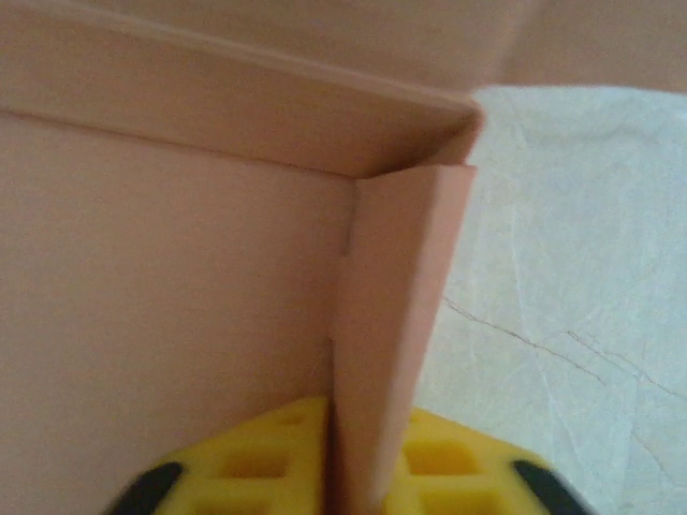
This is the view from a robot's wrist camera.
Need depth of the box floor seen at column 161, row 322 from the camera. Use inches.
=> 3.3 inches
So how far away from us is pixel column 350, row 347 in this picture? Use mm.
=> 79 millimeters
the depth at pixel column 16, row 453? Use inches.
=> 3.2 inches
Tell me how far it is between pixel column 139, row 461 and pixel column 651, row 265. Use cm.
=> 13.7 centimeters
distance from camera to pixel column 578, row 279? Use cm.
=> 10.9 centimeters
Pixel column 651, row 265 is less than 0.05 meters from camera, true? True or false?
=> False
